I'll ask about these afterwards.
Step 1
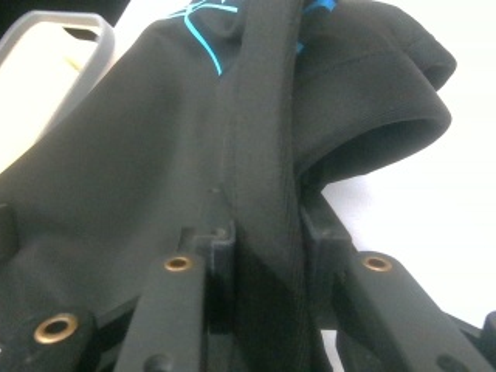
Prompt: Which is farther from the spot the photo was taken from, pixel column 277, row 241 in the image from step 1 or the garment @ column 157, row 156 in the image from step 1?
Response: the garment @ column 157, row 156 in the image from step 1

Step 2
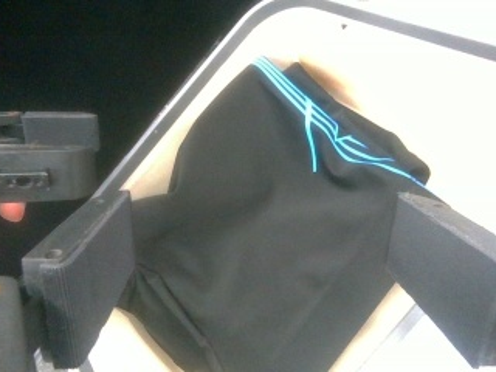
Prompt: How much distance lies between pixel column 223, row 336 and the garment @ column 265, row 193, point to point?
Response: 9.9 centimeters

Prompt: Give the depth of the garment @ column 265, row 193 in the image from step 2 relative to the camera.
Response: 24.0 centimeters

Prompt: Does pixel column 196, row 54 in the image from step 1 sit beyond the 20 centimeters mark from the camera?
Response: no

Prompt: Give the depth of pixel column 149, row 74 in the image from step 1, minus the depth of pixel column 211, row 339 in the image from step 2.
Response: -7.1 centimeters

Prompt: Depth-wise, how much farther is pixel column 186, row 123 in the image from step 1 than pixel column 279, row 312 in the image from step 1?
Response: 5.3 centimeters

